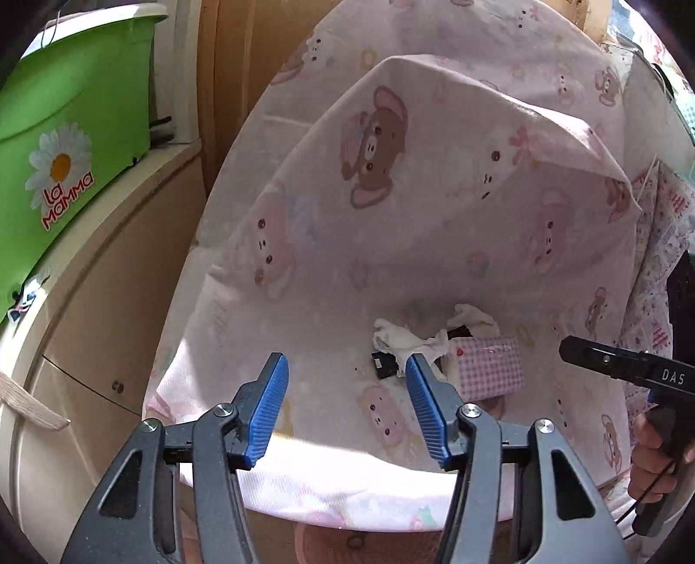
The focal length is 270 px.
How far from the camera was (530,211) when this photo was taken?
0.183 meters

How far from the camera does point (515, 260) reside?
0.216m

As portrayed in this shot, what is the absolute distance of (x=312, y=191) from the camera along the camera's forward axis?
0.180 metres

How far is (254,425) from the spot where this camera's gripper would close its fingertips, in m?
0.065

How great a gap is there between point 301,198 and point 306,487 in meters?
0.198

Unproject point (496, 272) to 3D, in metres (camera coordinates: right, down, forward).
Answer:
(0.146, -0.017, 0.229)

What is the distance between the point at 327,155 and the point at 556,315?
0.323m

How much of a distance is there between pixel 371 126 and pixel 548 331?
304 mm

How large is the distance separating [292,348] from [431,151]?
17.9 cm

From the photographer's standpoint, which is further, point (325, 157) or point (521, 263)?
point (521, 263)

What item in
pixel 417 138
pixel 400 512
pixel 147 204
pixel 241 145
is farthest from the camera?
pixel 147 204

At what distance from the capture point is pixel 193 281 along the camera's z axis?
221 millimetres

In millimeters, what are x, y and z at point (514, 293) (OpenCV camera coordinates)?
(175, 4, 237)

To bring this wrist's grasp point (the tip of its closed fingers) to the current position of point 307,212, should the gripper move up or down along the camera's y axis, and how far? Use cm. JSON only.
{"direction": "up", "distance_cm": 9.1}

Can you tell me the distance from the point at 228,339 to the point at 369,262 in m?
0.131

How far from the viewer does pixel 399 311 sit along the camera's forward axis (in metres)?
0.235

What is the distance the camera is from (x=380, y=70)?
0.481ft

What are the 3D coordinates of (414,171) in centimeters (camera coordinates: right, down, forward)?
(5.1, -8.8, 18.1)

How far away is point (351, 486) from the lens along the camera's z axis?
0.468 feet

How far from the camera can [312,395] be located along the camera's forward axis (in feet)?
0.593

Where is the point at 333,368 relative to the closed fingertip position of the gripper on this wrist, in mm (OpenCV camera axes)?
(-9, 25, 66)

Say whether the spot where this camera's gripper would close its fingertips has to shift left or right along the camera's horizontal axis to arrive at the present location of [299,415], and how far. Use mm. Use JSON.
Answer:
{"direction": "left", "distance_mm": 32}

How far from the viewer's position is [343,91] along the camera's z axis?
8.39 inches

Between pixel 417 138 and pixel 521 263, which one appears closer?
pixel 417 138

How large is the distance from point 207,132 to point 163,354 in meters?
0.538

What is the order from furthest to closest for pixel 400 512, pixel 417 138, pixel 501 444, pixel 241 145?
pixel 241 145, pixel 417 138, pixel 400 512, pixel 501 444

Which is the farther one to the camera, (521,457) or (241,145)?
(241,145)
